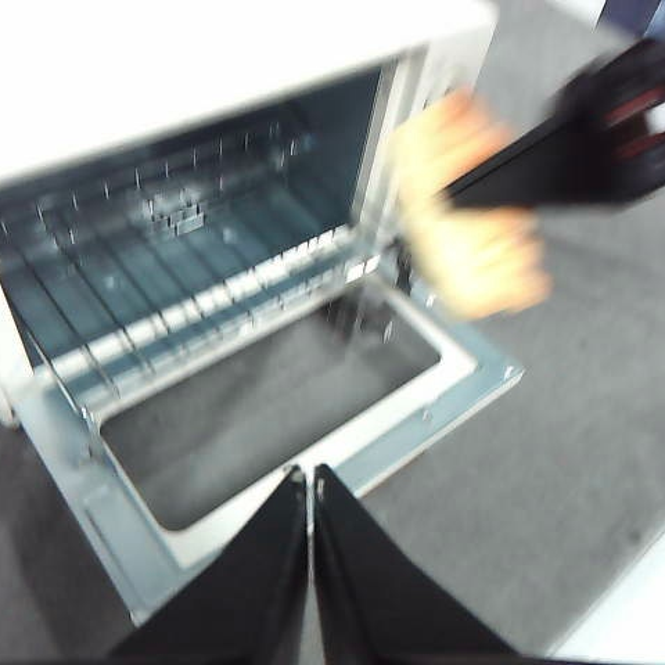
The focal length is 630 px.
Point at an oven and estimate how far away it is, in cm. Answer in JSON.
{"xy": [172, 331], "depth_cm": 41.4}
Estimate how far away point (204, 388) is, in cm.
44.1
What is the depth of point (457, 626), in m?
0.070
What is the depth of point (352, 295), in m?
0.517
